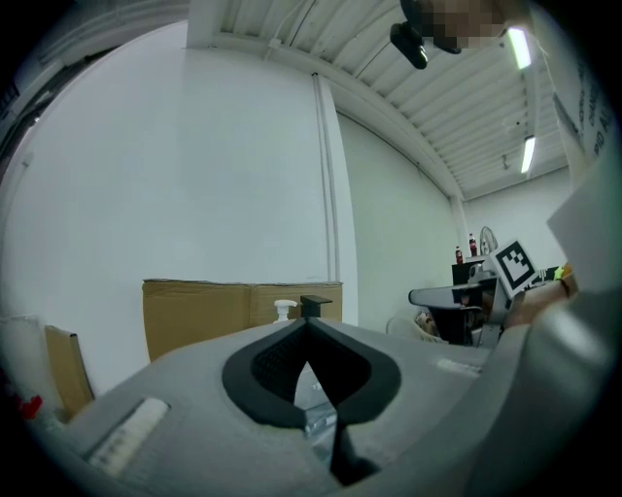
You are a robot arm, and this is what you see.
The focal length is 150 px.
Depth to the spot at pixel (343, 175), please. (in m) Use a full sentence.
From where the picture was taken, the spot at pixel (343, 175) is about 0.638 m away.
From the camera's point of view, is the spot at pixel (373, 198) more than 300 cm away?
No
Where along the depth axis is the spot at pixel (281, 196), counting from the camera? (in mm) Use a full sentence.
In camera coordinates, the spot at pixel (281, 196) has a depth of 509 mm.
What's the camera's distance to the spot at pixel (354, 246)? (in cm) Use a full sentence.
The distance from the camera to the spot at pixel (354, 246) is 58.1 cm.
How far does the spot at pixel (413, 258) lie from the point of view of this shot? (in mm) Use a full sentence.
The spot at pixel (413, 258) lies at roughly 1250 mm from the camera.
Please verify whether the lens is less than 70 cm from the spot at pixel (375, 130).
No
